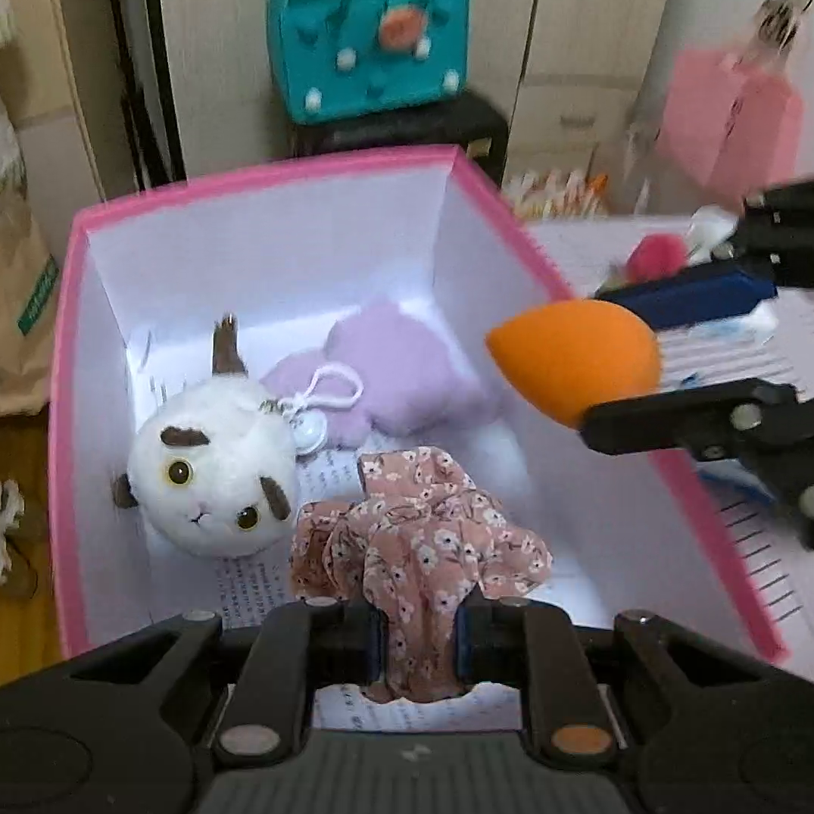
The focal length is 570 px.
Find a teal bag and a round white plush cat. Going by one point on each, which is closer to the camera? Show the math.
Teal bag: at (332, 71), depth ≈ 68.5 cm
Round white plush cat: at (214, 457), depth ≈ 20.9 cm
Comparison: 20.9 < 68.5
Closer to the camera: round white plush cat
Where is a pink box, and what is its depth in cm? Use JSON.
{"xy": [290, 245], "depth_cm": 29.1}
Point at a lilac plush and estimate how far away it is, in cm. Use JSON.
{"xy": [416, 388], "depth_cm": 28.5}
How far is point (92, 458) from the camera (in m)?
0.20
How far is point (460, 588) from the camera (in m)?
0.12
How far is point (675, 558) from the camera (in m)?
0.19
